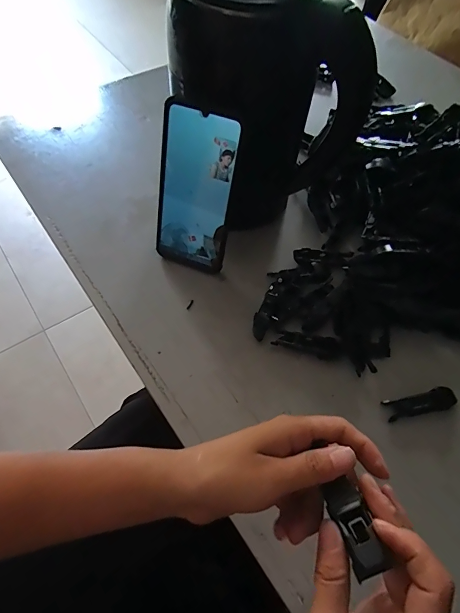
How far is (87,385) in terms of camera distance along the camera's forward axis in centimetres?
93.5

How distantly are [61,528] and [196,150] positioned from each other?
12.61 inches

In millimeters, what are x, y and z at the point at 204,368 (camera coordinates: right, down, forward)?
(-26, 63, 379)

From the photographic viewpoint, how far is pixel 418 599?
0.19 m

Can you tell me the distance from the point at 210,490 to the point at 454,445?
25.3 centimetres

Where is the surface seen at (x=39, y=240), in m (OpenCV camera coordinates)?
(-0.601, -0.209, 1.194)

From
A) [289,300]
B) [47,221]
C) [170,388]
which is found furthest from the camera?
[47,221]

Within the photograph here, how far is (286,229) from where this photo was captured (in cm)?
47.3

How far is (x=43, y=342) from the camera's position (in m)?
1.01

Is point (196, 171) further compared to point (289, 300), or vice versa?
point (289, 300)

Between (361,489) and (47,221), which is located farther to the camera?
(47,221)

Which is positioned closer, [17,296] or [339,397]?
[339,397]

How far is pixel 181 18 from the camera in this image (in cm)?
31.2

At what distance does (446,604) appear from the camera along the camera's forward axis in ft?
0.61

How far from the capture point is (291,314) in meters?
0.40

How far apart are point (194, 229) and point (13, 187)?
117.1 centimetres

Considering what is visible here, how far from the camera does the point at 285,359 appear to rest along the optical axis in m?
0.38

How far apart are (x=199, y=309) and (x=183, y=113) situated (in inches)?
7.55

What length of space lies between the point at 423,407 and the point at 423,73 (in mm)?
717

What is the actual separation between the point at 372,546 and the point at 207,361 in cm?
21.7

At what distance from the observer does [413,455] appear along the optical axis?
34.6 cm

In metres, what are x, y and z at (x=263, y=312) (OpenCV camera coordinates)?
(0.035, 0.007, 0.395)

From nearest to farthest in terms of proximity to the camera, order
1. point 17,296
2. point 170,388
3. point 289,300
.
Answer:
point 170,388
point 289,300
point 17,296
